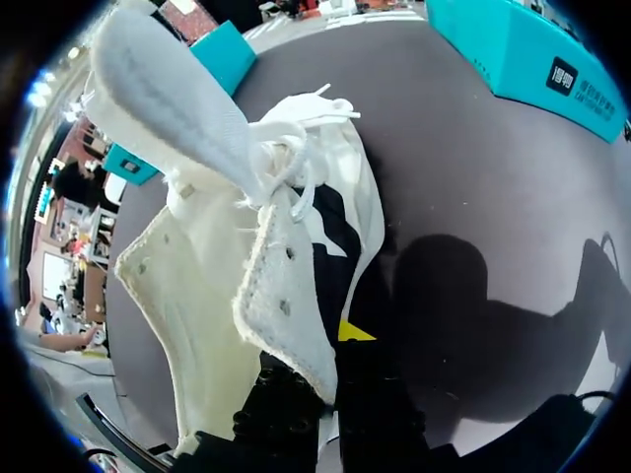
I'd like the distance from the camera to point (414,170).
I'd say 15.6 cm.
From point (382,297), how far is point (388,204)?
Just about 7.1 cm.
Is point (419,381) at a shallower depth than point (403,122)?
yes
Estimate the extra distance from the camera to point (382,72) compared with point (382,297).
By about 5.4 cm.
How far does the camera sit from point (388,204)?
Close to 15.7 cm.
Looking at this photo, what's the depth of point (454,119)?
That's 15.4 cm.
